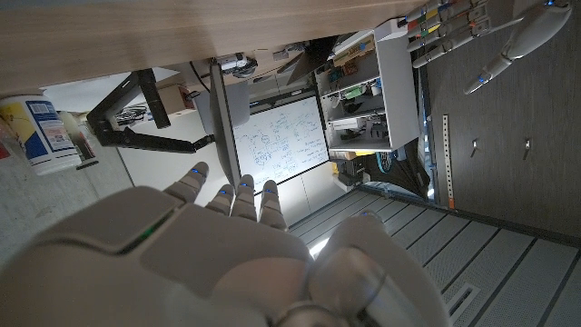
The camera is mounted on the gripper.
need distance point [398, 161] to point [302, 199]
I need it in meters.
Looks like 1.23 meters.
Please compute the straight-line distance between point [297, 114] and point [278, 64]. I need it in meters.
~1.21 meters
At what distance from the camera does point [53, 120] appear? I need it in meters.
I'd say 0.64 meters.
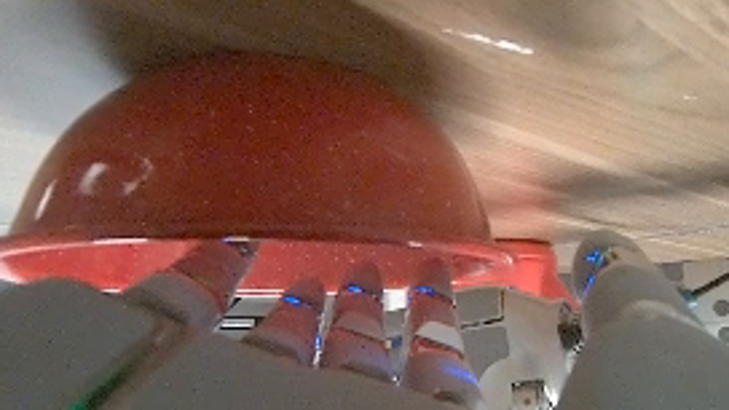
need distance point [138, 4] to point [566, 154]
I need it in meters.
Looks like 0.18 meters.
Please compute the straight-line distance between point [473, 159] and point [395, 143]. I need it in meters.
~0.12 meters
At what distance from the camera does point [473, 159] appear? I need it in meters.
I'd say 0.28 meters.
